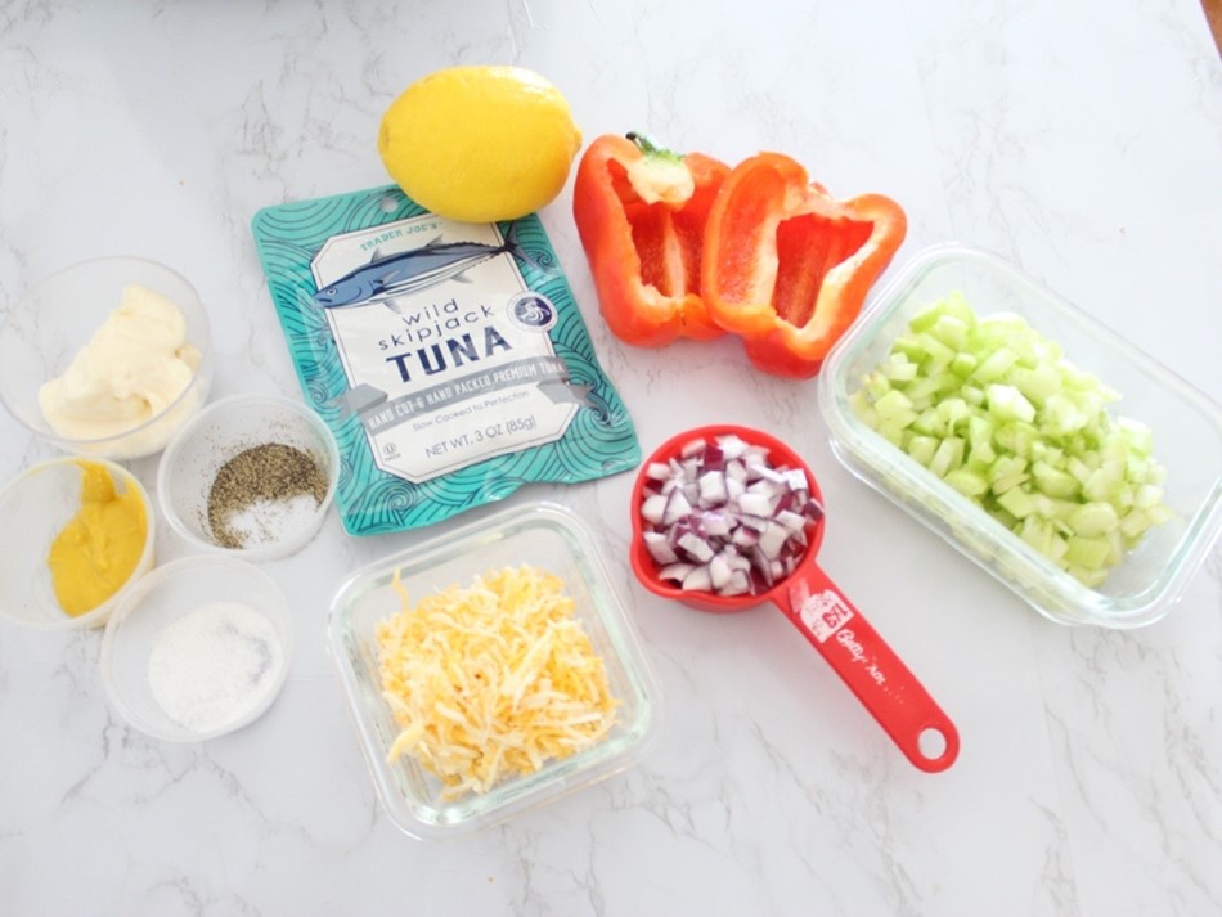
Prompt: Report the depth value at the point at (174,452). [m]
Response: 0.649

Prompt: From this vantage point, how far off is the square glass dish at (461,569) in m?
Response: 0.639

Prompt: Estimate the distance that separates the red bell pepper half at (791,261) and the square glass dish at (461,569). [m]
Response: 0.199

